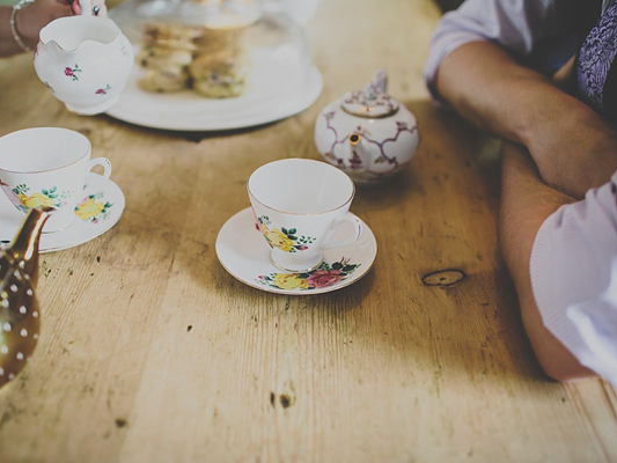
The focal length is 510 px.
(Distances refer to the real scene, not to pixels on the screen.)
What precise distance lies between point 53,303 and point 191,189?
26cm

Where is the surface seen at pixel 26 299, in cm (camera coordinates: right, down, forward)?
(-24, 6, 43)

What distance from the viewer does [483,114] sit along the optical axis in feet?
2.71

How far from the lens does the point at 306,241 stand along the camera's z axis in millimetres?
549

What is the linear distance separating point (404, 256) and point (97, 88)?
0.45 meters

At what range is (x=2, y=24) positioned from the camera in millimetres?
856

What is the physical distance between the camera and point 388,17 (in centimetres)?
144

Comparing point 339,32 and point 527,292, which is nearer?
point 527,292

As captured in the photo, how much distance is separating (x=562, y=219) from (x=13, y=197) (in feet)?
1.93

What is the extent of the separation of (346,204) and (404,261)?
0.13 meters

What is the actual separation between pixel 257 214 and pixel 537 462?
350mm

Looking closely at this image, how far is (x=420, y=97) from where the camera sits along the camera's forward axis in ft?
3.37

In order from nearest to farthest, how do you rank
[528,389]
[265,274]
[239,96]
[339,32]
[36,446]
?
[36,446] < [528,389] < [265,274] < [239,96] < [339,32]

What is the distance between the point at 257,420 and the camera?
1.42 ft

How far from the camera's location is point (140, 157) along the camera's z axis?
790mm

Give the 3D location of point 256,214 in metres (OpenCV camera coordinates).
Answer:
(-0.06, -0.02, 0.56)

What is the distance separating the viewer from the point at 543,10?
33.9 inches

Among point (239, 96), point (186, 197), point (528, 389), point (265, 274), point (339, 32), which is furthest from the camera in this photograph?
point (339, 32)

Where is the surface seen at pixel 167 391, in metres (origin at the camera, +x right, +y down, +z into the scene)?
(-0.13, 0.14, 0.45)

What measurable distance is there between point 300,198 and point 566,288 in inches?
12.1

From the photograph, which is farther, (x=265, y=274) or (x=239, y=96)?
(x=239, y=96)

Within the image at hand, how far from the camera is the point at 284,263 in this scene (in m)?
0.58
